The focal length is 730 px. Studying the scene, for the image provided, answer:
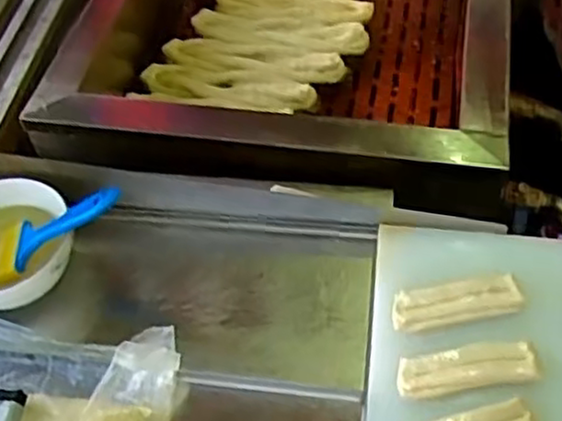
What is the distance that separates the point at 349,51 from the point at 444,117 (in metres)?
0.171

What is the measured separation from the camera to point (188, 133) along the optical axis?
81.4 centimetres

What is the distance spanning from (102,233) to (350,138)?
28.8 centimetres

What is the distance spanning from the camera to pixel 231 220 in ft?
2.343

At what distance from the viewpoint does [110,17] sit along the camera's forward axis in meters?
1.074

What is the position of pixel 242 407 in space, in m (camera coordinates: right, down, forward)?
(-0.032, 0.162, 0.600)

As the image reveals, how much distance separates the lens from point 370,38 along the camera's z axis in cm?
109.0

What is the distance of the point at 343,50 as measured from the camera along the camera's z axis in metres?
1.063

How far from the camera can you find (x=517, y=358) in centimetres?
58.2

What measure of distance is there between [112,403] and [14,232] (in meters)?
0.190

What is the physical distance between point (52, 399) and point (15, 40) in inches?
24.66

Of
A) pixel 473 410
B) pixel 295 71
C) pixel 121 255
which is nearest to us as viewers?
pixel 473 410

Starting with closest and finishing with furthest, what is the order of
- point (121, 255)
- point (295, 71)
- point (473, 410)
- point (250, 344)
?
point (473, 410), point (250, 344), point (121, 255), point (295, 71)

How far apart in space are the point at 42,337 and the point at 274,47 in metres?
0.596

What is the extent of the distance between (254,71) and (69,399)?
573mm

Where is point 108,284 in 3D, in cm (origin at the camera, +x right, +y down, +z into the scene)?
(-17.2, 7.4, 72.3)

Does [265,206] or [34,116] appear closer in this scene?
[265,206]

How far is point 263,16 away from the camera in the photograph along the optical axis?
1.109 metres

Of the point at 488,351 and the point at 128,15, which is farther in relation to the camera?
the point at 128,15

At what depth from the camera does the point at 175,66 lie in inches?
40.76

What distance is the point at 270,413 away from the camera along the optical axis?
593mm

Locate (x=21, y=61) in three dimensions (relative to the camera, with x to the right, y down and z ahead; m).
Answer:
(-0.357, -0.206, 0.998)

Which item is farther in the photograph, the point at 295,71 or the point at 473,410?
the point at 295,71
